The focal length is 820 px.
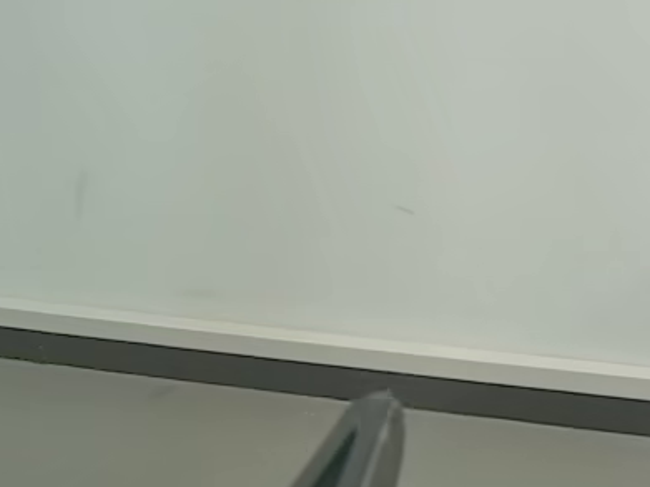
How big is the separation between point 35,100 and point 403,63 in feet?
0.992

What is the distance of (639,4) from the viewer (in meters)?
0.486

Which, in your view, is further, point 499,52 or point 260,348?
point 260,348

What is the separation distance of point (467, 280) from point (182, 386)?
1.022 feet

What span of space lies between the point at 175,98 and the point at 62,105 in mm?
98

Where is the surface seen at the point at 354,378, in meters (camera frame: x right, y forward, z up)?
(0.023, 0.714, -0.115)

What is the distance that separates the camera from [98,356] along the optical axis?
0.834 m

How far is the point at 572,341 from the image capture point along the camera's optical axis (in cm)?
61.6

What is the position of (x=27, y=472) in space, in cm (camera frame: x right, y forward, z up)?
(-24.0, 74.0, -19.2)

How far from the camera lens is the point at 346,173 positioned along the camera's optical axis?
63.2cm

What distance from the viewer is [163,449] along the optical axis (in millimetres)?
736

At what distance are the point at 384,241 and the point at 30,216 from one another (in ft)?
1.033

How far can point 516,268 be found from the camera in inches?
23.92

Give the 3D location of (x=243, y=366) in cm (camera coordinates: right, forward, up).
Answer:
(-7.2, 76.8, -11.1)

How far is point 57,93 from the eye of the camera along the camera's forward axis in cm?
70.9

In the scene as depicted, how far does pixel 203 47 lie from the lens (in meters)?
0.635

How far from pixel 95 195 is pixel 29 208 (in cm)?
7.2

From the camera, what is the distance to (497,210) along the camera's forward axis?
0.592 metres

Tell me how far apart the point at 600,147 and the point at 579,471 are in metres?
0.263
